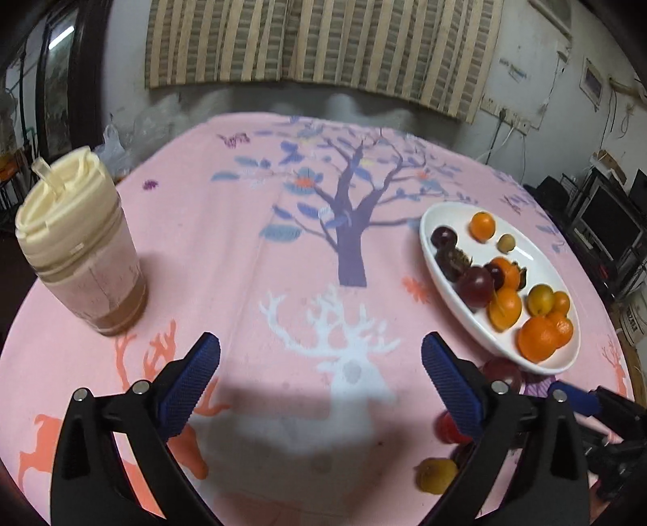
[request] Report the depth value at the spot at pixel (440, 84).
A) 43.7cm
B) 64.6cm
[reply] B
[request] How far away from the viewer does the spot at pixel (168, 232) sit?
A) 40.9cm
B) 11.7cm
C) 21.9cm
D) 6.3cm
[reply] C
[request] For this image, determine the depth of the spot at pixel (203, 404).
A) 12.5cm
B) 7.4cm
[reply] A
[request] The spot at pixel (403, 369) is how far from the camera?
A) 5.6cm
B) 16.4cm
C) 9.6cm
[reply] B
